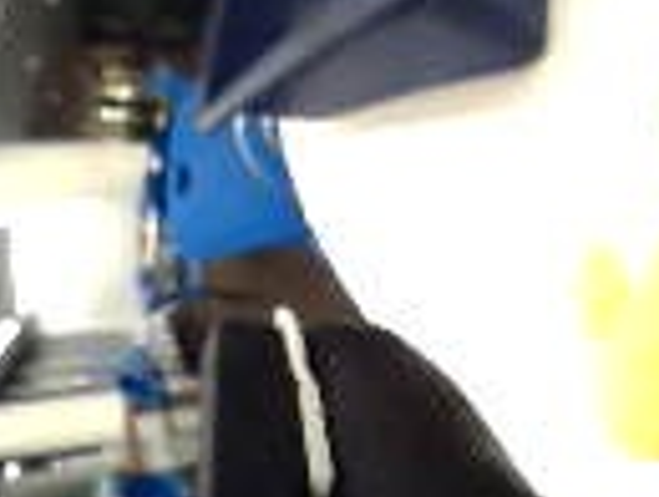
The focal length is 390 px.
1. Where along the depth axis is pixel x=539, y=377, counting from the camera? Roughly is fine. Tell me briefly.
About 0.15 m.
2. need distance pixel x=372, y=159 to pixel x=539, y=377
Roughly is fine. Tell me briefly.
Estimated: 0.16 m.
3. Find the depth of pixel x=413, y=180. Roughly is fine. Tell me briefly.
Looks like 0.22 m.
